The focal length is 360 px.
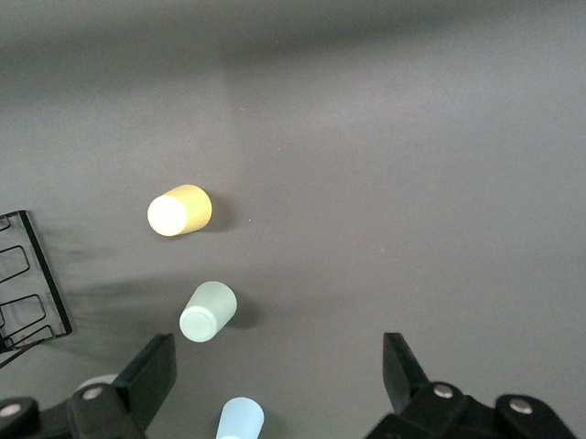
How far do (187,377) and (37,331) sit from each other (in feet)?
0.913

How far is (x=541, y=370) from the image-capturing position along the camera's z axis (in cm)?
58.6

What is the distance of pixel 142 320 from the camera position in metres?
0.610

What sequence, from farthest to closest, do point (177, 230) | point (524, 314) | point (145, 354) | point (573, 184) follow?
point (524, 314) > point (573, 184) > point (177, 230) > point (145, 354)

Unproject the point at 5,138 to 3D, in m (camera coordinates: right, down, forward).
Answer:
(-0.468, -0.133, 0.567)

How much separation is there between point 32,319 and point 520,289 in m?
0.831

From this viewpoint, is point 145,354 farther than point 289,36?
No

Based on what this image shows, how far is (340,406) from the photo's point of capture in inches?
24.34

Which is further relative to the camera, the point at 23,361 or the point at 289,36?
the point at 23,361

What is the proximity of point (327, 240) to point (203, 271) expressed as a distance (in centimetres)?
21.1

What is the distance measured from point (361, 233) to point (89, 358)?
1.738 feet

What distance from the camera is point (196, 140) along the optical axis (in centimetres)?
55.1

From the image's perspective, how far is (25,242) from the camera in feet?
1.957

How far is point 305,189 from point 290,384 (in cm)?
34.1

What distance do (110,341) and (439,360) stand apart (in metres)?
0.570

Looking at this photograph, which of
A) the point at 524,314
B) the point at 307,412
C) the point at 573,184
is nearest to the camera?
the point at 573,184

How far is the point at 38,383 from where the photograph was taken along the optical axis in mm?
643

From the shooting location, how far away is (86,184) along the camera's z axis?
0.573 m

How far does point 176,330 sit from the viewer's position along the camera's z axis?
61.0cm

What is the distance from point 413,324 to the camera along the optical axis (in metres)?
0.584

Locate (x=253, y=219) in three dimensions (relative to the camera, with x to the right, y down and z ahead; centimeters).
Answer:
(-6.7, -0.1, 56.8)

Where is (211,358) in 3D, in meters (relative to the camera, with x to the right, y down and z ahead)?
(-0.145, 0.240, 0.615)

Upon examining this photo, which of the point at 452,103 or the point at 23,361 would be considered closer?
the point at 452,103
